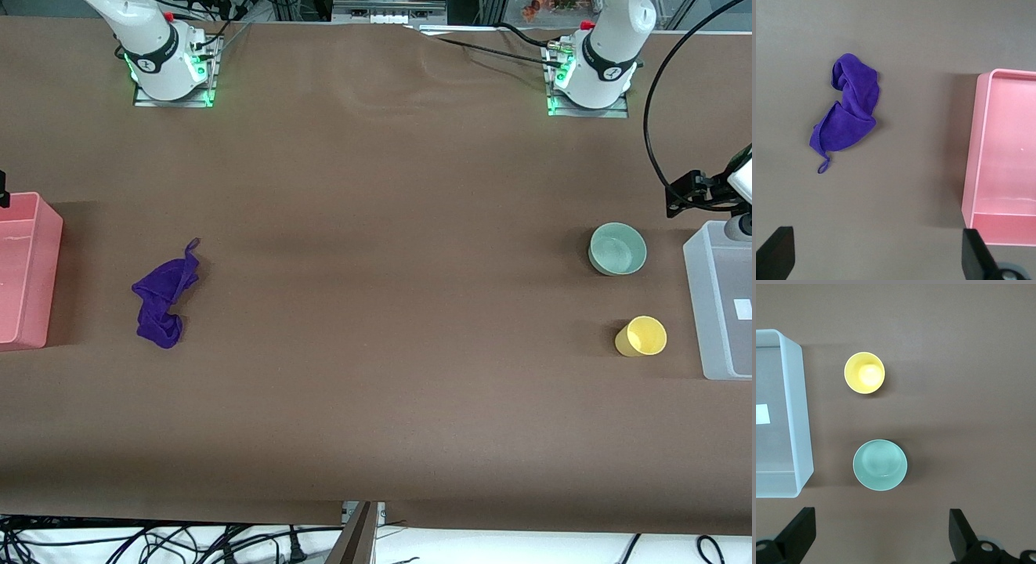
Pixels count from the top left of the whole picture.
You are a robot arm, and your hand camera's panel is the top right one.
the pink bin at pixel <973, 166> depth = 21.7 inches
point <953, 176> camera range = 24.0 inches
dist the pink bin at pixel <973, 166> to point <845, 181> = 10.4 inches
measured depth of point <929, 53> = 21.6 inches
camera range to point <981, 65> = 21.9 inches
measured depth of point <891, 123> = 22.9 inches
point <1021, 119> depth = 22.8 inches
